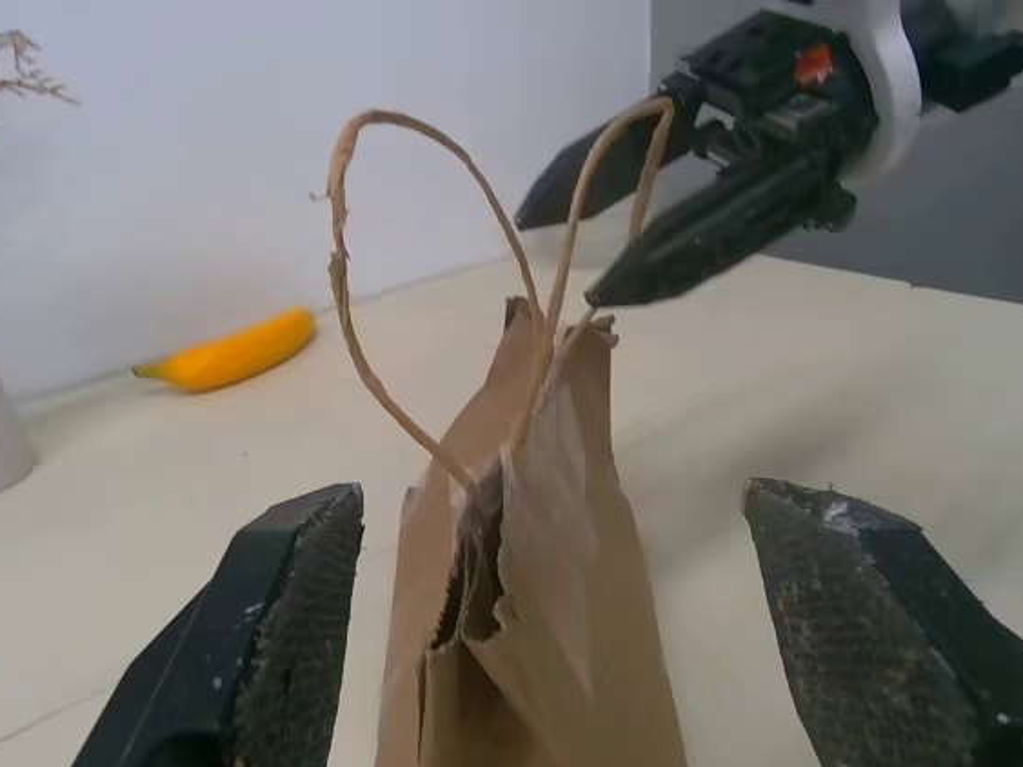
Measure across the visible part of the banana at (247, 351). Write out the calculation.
Actual size ~ 13.3 cm
Endpoints: (168, 381), (313, 327)
Size in pixels = sqrt((313 - 168)**2 + (381 - 327)**2) = 155 px
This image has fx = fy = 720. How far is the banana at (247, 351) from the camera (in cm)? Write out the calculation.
Depth = focal length * actual size / size in pixels = 720 * 13.3 / 155 = 61.8 cm
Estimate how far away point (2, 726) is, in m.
0.297
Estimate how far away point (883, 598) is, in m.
0.069
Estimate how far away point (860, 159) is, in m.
0.219
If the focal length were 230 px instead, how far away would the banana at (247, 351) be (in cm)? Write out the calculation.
Depth = focal length * actual size / size in pixels = 230 * 13.3 / 155 = 19.7 cm
